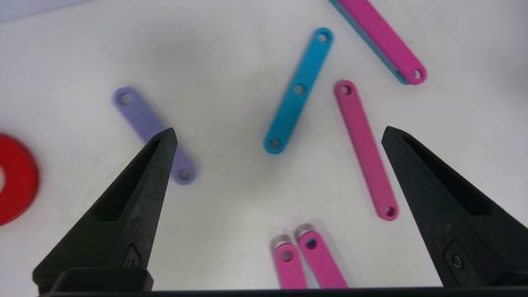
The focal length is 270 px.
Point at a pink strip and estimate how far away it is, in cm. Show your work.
Pixel: (354, 116)
Edges: (341, 81), (391, 220)
Size in pixels = √((391 − 341)² + (220 − 81)²) = 148 px
True size ≈ 12.7 cm
Depth = focal length × true size ÷ size in pixels = 270 × 12.7 ÷ 148 = 23.2 cm
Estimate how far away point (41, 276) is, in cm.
6.0
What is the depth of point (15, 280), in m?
0.185
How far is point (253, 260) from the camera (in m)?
0.213
